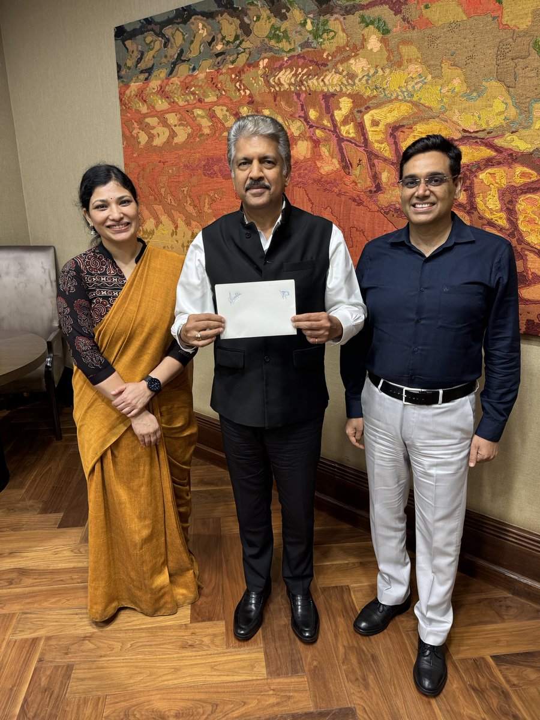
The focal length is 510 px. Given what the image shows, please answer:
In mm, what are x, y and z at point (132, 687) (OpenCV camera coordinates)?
(-433, 1033, 1608)

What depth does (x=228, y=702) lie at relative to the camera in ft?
5.09

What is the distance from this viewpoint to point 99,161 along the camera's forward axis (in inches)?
127

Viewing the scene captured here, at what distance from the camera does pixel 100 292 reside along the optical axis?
5.36 ft

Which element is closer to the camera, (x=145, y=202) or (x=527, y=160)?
(x=527, y=160)

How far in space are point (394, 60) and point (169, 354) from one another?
1325 mm

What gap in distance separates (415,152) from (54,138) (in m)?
2.90

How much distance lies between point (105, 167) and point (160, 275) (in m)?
0.37

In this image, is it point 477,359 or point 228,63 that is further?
point 228,63

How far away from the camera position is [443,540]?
1556 mm

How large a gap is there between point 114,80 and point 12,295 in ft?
5.11

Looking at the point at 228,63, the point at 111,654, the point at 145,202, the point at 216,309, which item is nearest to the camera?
the point at 216,309

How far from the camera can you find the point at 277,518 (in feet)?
8.11

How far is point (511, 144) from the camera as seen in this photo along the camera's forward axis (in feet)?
5.43

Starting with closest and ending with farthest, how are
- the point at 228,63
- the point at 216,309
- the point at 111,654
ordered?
the point at 216,309
the point at 111,654
the point at 228,63

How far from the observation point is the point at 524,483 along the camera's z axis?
6.34ft

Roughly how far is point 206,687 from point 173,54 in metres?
2.74

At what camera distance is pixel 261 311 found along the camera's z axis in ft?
4.49

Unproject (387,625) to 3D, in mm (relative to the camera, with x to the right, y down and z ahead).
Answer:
(419, 948, 1820)

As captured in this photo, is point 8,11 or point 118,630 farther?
point 8,11

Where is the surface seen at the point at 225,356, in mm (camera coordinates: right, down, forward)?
(-135, -10, 1539)

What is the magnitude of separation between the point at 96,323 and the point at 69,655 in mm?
1130

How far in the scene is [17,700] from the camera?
5.13ft
